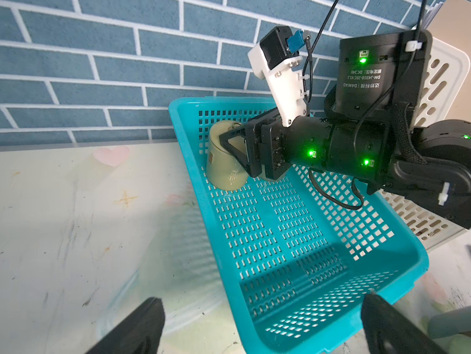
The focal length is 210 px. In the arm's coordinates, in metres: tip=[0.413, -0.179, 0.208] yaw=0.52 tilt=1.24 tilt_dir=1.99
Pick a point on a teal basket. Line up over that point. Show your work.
Teal basket: at (305, 254)
Spot straight below the gripper: (213, 352)
Gap right in the image ≈ 0.128 m
Gap up in the image ≈ 0.121 m
Image right, in the arm's axes = (cos(yaw), sin(yaw)) = (cos(0.52), sin(0.52)) = (0.868, 0.497)
Image up, in the arm's axes = (-sin(yaw), cos(yaw)) = (-0.497, 0.868)
Move = gap right * image right + gap up * image up = 0.128 * (0.868, 0.497) + 0.121 * (-0.497, 0.868) = (0.051, 0.169) m
Target = tip + move = (0.413, -0.179) + (0.051, 0.169) = (0.464, -0.010) m
Length of the move = sqrt(0.051^2 + 0.169^2) = 0.177 m
Lined up already (within 0.02 m)? 0.177 >= 0.02, so no
